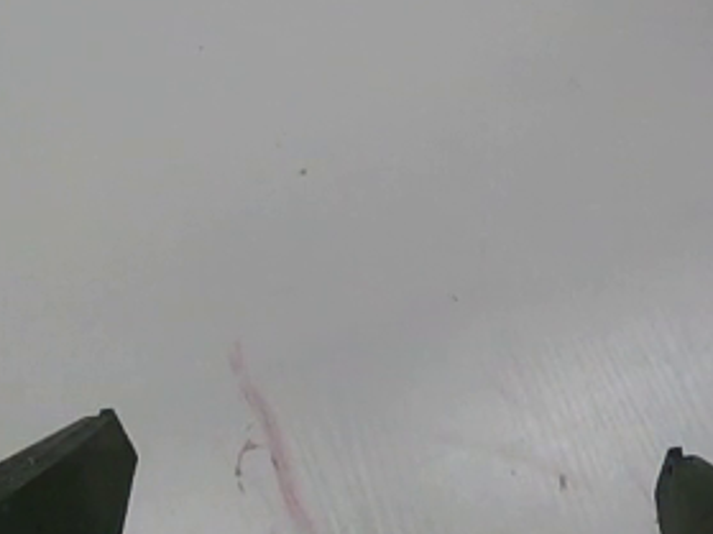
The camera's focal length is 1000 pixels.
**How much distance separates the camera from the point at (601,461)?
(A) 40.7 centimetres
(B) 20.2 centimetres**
(A)

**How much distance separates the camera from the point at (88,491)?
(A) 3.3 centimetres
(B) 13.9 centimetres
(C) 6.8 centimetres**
(B)

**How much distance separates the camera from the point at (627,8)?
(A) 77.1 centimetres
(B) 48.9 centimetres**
(B)

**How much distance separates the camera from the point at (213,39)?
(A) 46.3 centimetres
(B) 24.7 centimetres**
(A)

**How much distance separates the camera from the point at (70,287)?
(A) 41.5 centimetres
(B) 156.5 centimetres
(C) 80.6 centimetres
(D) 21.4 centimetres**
(A)

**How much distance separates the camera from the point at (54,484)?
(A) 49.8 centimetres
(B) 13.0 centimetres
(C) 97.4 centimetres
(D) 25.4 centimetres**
(B)

